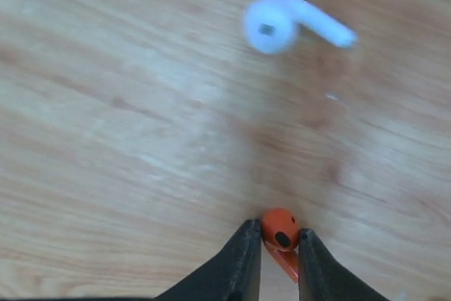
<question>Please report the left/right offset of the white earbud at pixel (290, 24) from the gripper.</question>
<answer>0.3 centimetres right.</answer>
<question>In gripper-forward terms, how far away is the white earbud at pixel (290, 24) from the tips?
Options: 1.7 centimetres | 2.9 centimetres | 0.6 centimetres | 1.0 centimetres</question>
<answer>2.9 centimetres</answer>
